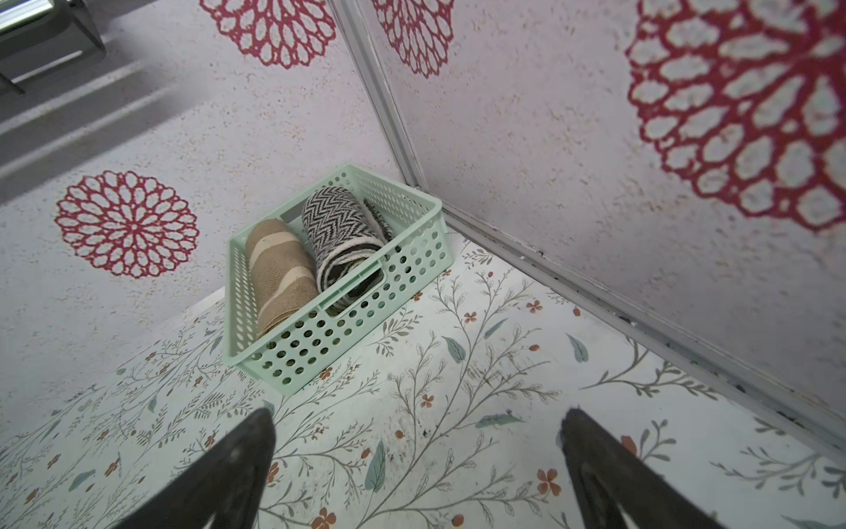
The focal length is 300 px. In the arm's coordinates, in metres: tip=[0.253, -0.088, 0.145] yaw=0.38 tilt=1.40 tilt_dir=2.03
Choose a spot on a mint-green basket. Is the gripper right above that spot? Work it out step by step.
Mint-green basket: pixel (320, 341)
Where the gripper would land: below the image
Gap right in the image ≈ -0.155 m
Gap up in the image ≈ 0.149 m
Image right, in the arm's axes = (cos(yaw), sin(yaw)) = (cos(0.38), sin(0.38)) = (0.929, 0.371)
Image up, in the arm's axes = (-sin(yaw), cos(yaw)) = (-0.371, 0.929)
Move = gap right × image right + gap up × image up = -0.155 × (0.929, 0.371) + 0.149 × (-0.371, 0.929) = (-0.199, 0.081) m
New position = tip + move = (0.253, -0.088) + (-0.199, 0.081) = (0.054, -0.007) m
Distance to move = √((-0.199)² + 0.081²) = 0.215 m
Lined up (within 0.02 m)? 0.215 ≥ 0.02, so no
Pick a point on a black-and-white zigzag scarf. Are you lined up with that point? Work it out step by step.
Black-and-white zigzag scarf: pixel (338, 229)
Where the gripper would land: below the image
Gap right in the image ≈ -0.143 m
Gap up in the image ≈ 0.286 m
Image right, in the arm's axes = (cos(yaw), sin(yaw)) = (cos(0.38), sin(0.38)) = (0.929, 0.371)
Image up, in the arm's axes = (-sin(yaw), cos(yaw)) = (-0.371, 0.929)
Move = gap right × image right + gap up × image up = -0.143 × (0.929, 0.371) + 0.286 × (-0.371, 0.929) = (-0.239, 0.213) m
New position = tip + move = (0.253, -0.088) + (-0.239, 0.213) = (0.014, 0.125) m
Distance to move = √((-0.239)² + 0.213²) = 0.320 m
Lined up (within 0.02 m)? 0.320 ≥ 0.02, so no
